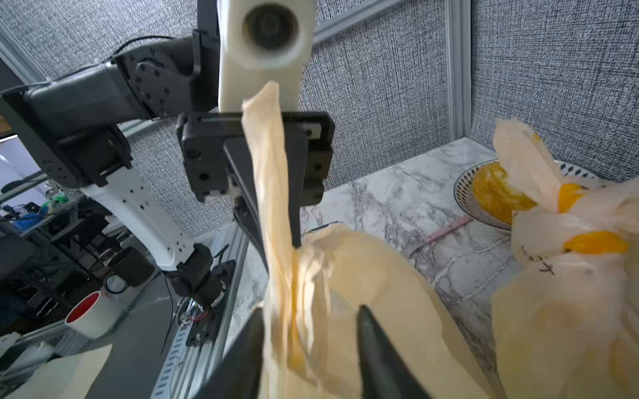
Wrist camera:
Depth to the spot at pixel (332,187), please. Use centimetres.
Roughly 81.4 cm from the viewpoint.

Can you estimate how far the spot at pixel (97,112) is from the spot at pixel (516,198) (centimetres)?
Roughly 62.1 cm.

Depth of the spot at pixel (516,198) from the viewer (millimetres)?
Looks like 375 mm.

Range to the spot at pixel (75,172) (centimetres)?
Close to 31.7 cm.

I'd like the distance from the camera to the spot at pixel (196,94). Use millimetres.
Approximately 221 mm.

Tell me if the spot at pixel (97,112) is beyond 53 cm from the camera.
No.

